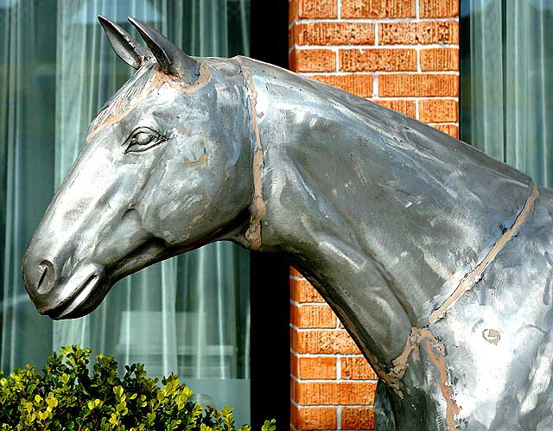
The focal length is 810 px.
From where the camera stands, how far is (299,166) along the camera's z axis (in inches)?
54.2

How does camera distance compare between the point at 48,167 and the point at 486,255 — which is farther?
the point at 48,167

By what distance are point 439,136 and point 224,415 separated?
3.81 ft

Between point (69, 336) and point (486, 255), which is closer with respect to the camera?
point (486, 255)

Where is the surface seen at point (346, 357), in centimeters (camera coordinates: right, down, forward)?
(24, 49, 278)

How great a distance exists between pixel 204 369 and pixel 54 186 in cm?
97

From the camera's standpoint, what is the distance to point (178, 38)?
3.33 metres

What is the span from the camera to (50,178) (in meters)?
3.34

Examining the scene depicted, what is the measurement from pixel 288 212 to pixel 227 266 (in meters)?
1.98

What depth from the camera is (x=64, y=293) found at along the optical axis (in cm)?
134

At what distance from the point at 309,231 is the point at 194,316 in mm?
2006

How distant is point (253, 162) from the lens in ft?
4.49

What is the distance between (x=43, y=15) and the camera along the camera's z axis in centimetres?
336

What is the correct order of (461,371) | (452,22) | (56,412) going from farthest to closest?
(452,22)
(56,412)
(461,371)

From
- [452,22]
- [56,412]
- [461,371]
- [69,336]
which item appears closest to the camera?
[461,371]

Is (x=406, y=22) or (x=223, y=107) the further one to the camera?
(x=406, y=22)

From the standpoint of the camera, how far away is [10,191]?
335 centimetres

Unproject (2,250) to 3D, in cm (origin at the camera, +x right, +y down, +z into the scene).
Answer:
(-113, 15, 334)

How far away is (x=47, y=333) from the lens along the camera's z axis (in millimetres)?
3316

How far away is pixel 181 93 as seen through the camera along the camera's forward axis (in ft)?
4.41

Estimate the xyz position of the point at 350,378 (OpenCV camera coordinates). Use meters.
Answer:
(0.25, 0.56, 2.79)

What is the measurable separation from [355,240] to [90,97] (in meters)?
2.20

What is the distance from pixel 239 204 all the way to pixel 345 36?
1.56m
